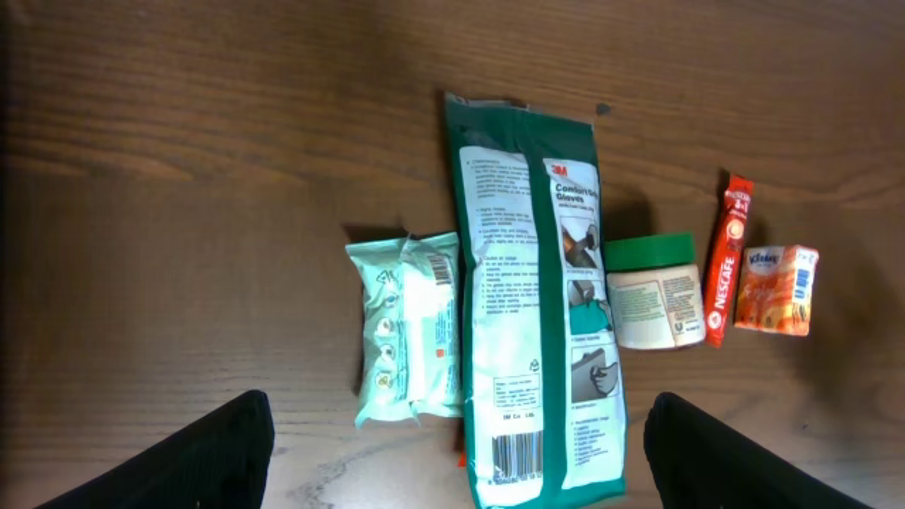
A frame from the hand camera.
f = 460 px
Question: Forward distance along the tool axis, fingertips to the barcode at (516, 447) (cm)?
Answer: 13.8 centimeters.

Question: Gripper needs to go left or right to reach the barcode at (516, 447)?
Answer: Right.

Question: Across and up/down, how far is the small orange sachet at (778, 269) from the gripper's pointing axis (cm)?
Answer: Right by 27.3 centimeters / down by 10.9 centimeters.

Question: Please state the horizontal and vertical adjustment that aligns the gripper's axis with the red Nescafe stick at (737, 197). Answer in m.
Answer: Right by 0.252 meters / down by 0.062 meters.

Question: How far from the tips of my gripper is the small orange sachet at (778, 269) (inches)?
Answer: 15.8 inches.

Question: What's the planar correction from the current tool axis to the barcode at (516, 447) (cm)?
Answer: Right by 3.9 centimeters / down by 16.7 centimeters.

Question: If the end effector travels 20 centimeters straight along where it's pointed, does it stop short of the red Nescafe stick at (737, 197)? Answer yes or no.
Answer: Yes.

